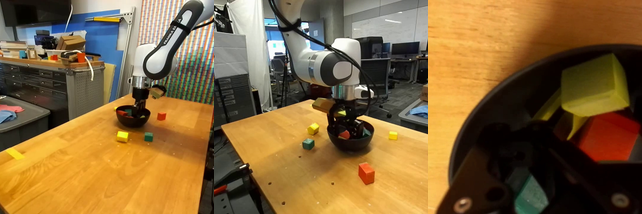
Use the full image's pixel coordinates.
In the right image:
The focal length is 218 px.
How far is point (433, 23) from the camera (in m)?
0.144
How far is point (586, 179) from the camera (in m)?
0.075
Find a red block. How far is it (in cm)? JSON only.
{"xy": [610, 137], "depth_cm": 15.2}
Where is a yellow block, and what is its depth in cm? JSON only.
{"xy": [591, 83], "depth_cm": 12.2}
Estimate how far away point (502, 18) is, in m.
0.146
